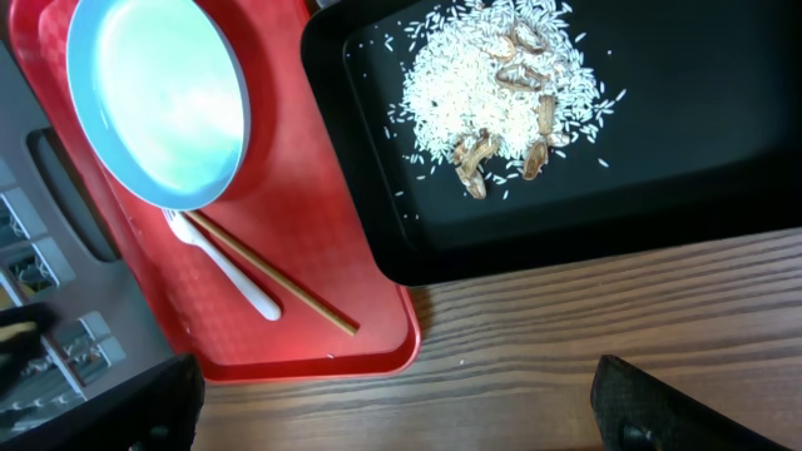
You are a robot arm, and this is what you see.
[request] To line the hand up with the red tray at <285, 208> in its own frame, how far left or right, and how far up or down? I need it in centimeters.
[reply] Left 9.7 centimeters and down 6.0 centimeters
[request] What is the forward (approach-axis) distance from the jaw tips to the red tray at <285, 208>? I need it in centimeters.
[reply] Approx. 24.8 centimeters
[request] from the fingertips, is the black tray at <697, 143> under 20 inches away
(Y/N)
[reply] Y
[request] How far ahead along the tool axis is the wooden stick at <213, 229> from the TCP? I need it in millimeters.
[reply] Approx. 264 millimeters
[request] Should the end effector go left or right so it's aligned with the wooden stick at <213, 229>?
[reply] Left
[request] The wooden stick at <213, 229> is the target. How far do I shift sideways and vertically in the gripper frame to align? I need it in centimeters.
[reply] Left 17.1 centimeters and down 8.8 centimeters
